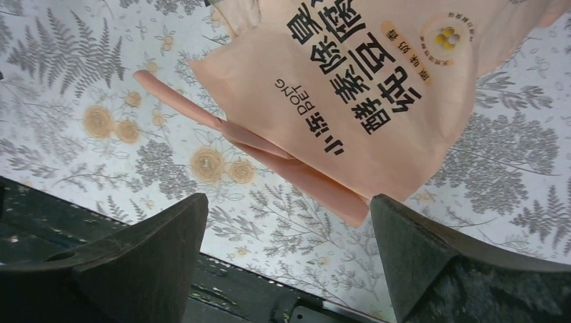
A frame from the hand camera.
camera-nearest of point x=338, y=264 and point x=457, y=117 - point x=457, y=117
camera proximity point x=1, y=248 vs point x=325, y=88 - point x=325, y=88
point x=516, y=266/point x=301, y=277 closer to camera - point x=516, y=266
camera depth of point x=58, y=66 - 37 centimeters
